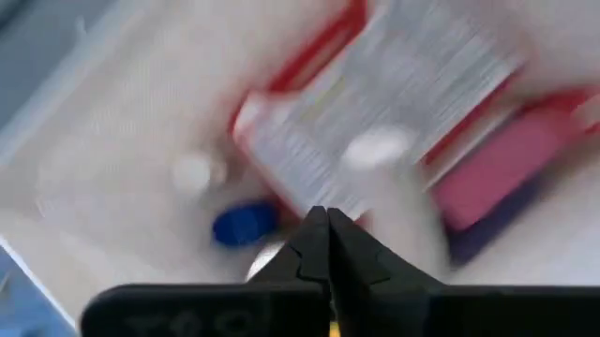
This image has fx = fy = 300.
What's the forward offset of the white printed label near (376, 122) from the fingertips along the tool axis, in inches? Roughly is fine.
7 in
In the wrist camera image, what side-to-side and up-down translation aligns the tool tip with the white printed label near (376, 122), in inches? Roughly is fine.
right by 2 in, then up by 0 in
Tell me the sideways offset of the pink cylinder near (496, 168) relative to the end effector. (Unit: inches) Roughly is fine.
right by 6 in
Along the approach direction, how far must the gripper still advance to reach the pink cylinder near (496, 168), in inches? Roughly is fine.
6 in
